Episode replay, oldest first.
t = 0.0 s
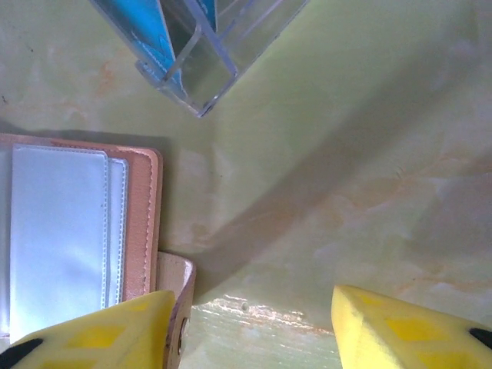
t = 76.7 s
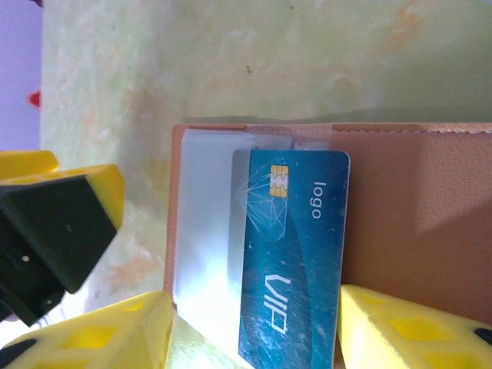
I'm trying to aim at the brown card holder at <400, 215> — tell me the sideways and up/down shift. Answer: Right: 4.2 cm / up: 2.8 cm.
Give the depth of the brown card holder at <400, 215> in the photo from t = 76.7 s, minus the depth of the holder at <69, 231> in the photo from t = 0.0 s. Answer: -4.5 cm.
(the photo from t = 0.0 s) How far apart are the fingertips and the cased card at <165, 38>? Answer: 8.2 cm.
